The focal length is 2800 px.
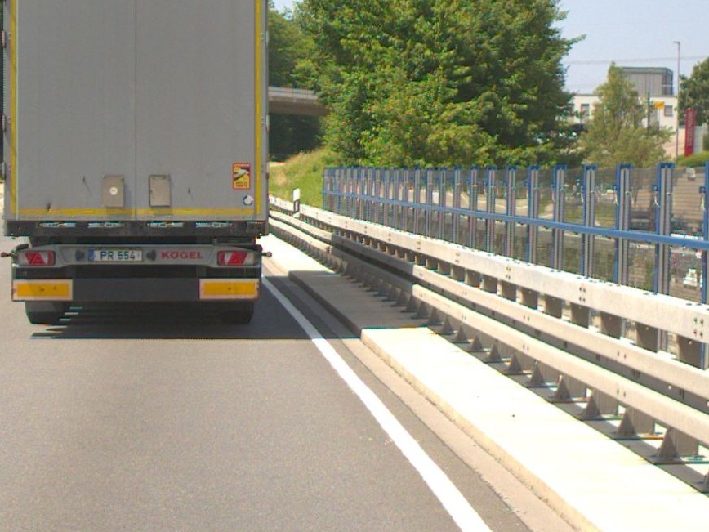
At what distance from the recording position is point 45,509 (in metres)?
13.2

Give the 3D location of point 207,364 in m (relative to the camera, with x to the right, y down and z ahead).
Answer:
(-1.21, 0.81, 23.04)

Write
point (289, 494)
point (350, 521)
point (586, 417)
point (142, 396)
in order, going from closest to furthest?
point (350, 521), point (289, 494), point (586, 417), point (142, 396)

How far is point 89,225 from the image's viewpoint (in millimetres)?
26165

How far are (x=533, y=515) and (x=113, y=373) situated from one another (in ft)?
30.4

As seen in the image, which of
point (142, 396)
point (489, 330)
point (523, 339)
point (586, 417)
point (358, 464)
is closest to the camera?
point (358, 464)

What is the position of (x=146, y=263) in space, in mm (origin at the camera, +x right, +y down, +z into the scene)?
(-2038, -21, 27425)

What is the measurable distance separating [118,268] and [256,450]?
36.9 feet

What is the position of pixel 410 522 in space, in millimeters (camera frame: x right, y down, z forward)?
(259, 1179, 13011)

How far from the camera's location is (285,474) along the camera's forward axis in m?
14.8

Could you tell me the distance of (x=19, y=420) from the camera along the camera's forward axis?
58.3ft

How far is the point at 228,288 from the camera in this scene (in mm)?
26047

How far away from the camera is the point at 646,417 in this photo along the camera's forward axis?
15900 mm

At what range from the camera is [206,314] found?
30.1m

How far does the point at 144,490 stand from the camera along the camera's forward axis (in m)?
13.9

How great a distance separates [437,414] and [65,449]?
11.0 feet

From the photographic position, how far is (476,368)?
2143cm

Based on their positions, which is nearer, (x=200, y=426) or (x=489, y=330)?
(x=200, y=426)

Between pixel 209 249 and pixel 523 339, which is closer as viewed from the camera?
pixel 523 339

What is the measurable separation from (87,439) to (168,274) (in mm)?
12197

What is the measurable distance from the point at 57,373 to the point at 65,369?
25 cm

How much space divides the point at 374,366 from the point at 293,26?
14.7ft

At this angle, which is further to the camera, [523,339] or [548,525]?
[523,339]
